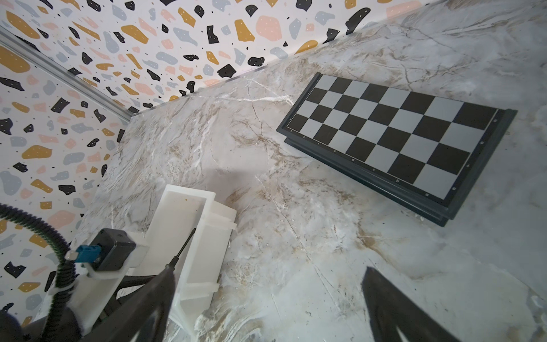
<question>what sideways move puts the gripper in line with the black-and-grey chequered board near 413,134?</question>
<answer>The side offset from the fingertips to the black-and-grey chequered board near 413,134 works out to 17.0 centimetres to the right.</answer>
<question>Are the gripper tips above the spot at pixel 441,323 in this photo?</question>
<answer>Yes.</answer>
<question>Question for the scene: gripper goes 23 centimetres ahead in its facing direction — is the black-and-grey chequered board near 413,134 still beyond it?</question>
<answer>no</answer>
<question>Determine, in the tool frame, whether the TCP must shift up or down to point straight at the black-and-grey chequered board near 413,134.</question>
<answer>To aim directly at the black-and-grey chequered board near 413,134, the end effector must shift, in its own frame, up.</answer>
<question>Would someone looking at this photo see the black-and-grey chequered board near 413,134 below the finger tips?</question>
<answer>No.</answer>
